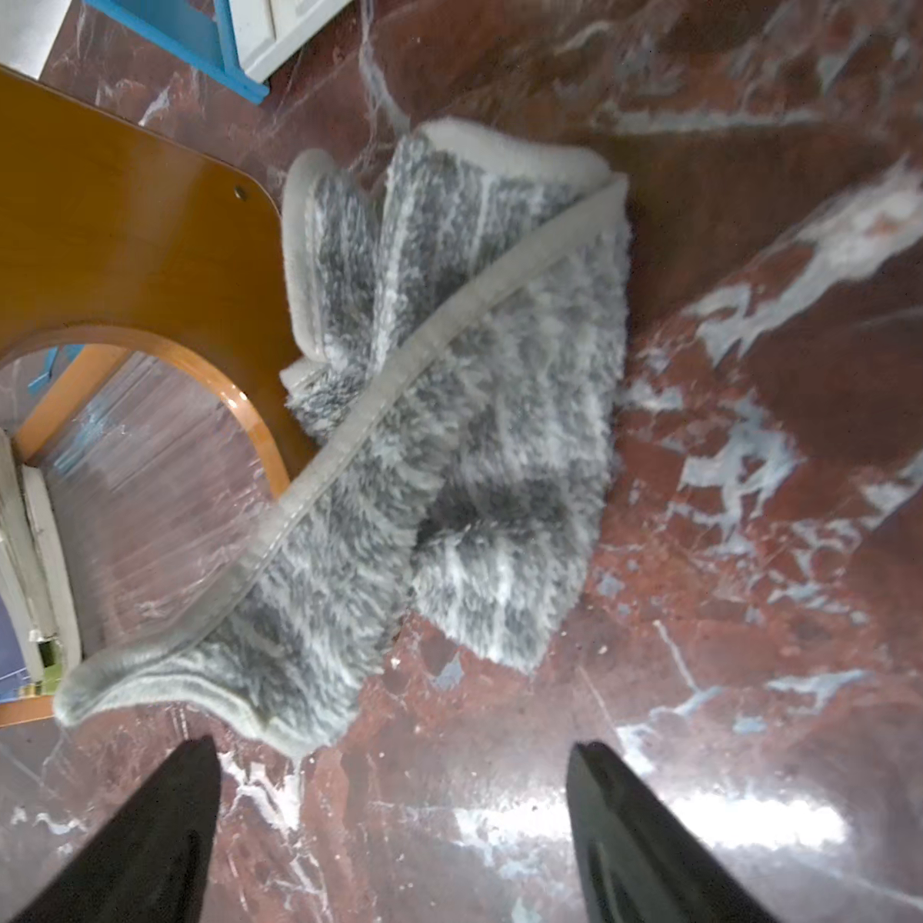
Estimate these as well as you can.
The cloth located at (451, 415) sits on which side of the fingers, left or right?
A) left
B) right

B

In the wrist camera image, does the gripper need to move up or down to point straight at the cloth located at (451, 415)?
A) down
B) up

B

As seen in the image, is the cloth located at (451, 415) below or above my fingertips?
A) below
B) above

B

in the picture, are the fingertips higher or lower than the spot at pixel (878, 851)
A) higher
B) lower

A

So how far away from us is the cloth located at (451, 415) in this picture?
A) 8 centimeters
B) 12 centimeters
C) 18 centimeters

B

